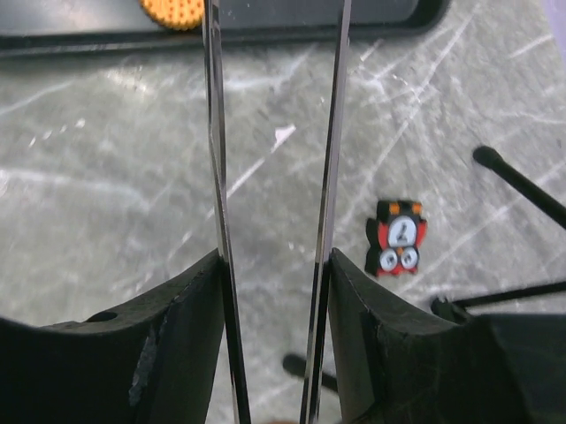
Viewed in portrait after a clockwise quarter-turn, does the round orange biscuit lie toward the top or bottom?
top

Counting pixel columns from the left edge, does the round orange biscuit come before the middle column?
yes

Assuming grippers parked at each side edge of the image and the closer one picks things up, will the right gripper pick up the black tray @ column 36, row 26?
no

